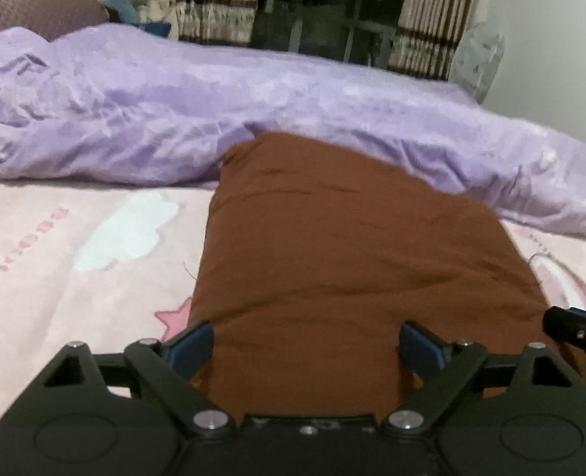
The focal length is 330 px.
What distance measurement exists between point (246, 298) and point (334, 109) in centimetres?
49.5

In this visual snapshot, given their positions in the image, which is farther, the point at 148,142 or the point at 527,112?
the point at 527,112

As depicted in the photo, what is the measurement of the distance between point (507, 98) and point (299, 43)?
208.9 cm

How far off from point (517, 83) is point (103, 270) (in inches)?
95.80

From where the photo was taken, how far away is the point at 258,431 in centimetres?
5.6

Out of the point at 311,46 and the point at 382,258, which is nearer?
the point at 382,258

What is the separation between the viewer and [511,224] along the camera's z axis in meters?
0.46

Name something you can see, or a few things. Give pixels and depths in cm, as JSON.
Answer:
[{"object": "pink bedsheet", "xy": [35, 274], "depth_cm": 26.1}]

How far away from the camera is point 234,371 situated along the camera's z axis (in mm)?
149

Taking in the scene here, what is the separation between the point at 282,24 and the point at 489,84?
203.7 cm

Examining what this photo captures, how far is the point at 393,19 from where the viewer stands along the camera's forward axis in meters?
2.69

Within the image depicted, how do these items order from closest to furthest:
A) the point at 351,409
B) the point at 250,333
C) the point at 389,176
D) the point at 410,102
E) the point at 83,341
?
the point at 351,409
the point at 250,333
the point at 83,341
the point at 389,176
the point at 410,102

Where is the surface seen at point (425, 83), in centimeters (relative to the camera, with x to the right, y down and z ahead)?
(71.6, -85.7, 157.8)

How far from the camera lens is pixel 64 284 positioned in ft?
0.86

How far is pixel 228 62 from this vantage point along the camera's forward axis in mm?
1168

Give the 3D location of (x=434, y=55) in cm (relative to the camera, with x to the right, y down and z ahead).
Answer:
(104.5, -138.3, 205.8)

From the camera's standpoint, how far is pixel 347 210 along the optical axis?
22.6cm

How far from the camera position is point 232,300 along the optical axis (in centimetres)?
17.9
